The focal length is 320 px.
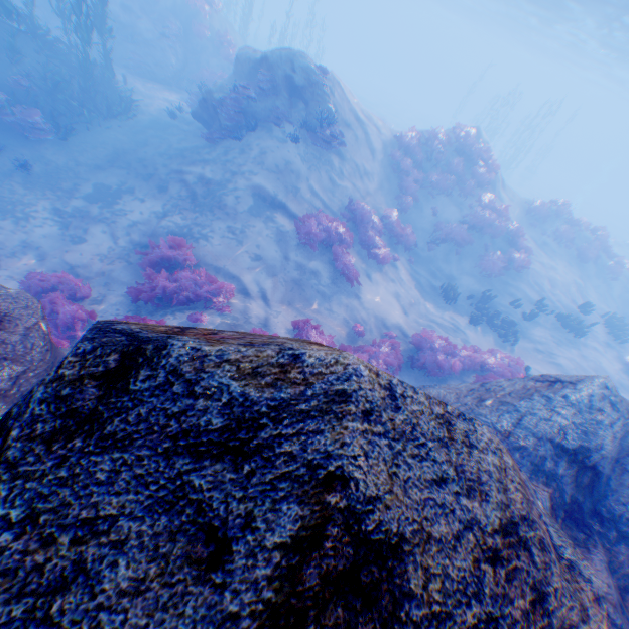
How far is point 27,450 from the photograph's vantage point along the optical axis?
3.79 feet

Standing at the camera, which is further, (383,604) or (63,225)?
(63,225)

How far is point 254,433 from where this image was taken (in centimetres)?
124

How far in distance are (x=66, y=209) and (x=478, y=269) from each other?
56.9ft

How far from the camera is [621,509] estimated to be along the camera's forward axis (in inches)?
193

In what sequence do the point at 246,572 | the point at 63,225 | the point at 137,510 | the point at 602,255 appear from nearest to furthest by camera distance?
1. the point at 246,572
2. the point at 137,510
3. the point at 63,225
4. the point at 602,255

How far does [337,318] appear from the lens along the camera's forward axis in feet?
34.7

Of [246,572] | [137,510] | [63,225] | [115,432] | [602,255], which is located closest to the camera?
[246,572]

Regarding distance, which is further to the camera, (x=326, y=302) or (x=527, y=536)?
(x=326, y=302)

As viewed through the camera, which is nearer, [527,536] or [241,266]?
[527,536]

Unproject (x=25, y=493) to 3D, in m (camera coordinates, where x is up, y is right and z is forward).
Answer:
(-0.59, -0.95, 1.07)

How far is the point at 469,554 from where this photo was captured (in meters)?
1.44

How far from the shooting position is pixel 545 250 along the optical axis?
63.1 ft

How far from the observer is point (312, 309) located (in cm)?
1040

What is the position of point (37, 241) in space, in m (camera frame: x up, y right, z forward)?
(2.25, -8.48, 9.92)

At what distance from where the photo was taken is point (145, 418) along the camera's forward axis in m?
1.24

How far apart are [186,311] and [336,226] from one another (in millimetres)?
6352

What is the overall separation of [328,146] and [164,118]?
828 centimetres

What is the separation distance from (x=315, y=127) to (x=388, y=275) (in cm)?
697

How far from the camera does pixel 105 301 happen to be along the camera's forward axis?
28.4 feet

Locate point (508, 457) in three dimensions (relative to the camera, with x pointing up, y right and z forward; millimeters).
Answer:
(-995, 1356, 2250)

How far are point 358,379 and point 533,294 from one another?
18.6 metres

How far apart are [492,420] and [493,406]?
480 millimetres
